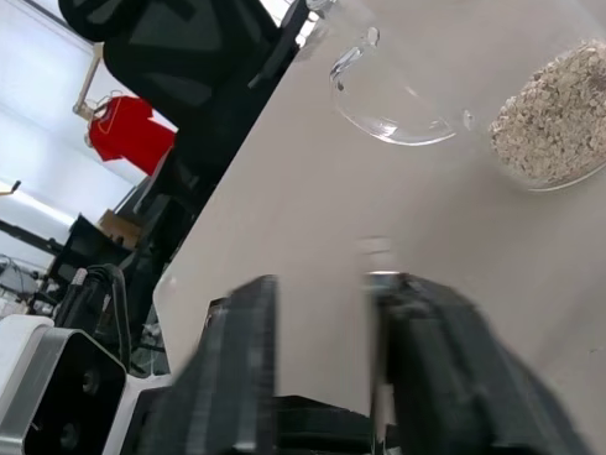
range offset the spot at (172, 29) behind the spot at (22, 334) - 0.90 meters
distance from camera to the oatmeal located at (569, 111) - 0.19 meters
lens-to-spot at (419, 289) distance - 0.09 meters
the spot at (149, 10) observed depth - 1.04 meters
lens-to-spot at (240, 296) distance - 0.08 meters
